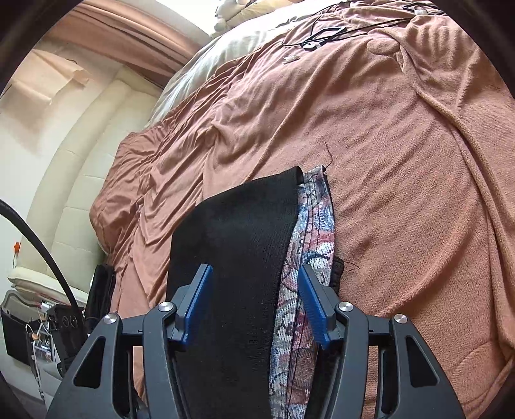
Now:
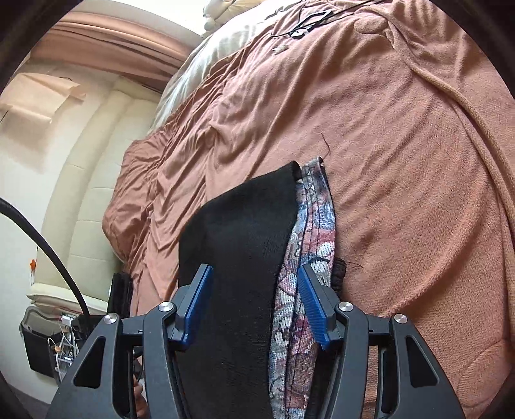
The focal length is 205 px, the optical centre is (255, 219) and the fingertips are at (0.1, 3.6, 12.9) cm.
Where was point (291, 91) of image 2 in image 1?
[299, 100]
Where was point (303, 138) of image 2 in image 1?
[307, 146]
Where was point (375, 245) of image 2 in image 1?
[371, 251]
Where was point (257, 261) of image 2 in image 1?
[258, 259]
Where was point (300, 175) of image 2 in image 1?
[302, 180]
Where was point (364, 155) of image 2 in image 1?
[366, 167]
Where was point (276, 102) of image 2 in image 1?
[282, 110]
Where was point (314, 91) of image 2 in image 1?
[322, 103]
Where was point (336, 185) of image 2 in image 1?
[337, 193]
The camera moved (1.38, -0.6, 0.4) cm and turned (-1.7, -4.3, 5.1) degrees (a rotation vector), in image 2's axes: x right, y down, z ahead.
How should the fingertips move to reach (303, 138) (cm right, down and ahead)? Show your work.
Match in image 1: (307, 146)
Lens distortion: small
Corrected for the turn = (307, 146) rotated by (1.7, 4.3, -5.1) degrees = (317, 132)
Parallax in x = 317 − 303 = 14 px
Pixels from centre = 317 − 255 = 62 px
Depth = (focal length × move right − pixels from centre × move ahead) / parallax = (205 × 1.38 − 62 × 0.4) / 14 = (282.9 − 24.8) / 14 = 258.1 / 14 = 18.4 cm
Right of the camera ≈ 4.7 cm
Down from the camera ≈ -7.9 cm
From the fingertips = (right, down, depth) − fingertips = (4.7, -7.9, 18.4) − (0.1, 3.6, 12.9) = (4.6, -11.5, 5.5) cm
Is that point where the fingertips would close? no
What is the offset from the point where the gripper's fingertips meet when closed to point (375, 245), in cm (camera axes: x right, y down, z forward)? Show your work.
Match in image 1: (371, 251)
Lens distortion: noticeable, but triangulation still works here
Corrected for the turn = (371, 251) rotated by (1.7, 4.3, -5.1) degrees = (394, 235)
Parallax in x = 394 − 375 = 19 px
Pixels from centre = 394 − 255 = 139 px
Depth = (focal length × move right − pixels from centre × move ahead) / parallax = (205 × 1.38 − 139 × 0.4) / 19 = (282.9 − 55.6) / 19 = 227.3 / 19 = 12.0 cm
Right of the camera ≈ 8.1 cm
Down from the camera ≈ 1.7 cm
From the fingertips = (right, down, depth) − fingertips = (8.1, 1.7, 12.0) − (0.1, 3.6, 12.9) = (8.0, -1.9, -0.9) cm
Is that point where the fingertips would close? no
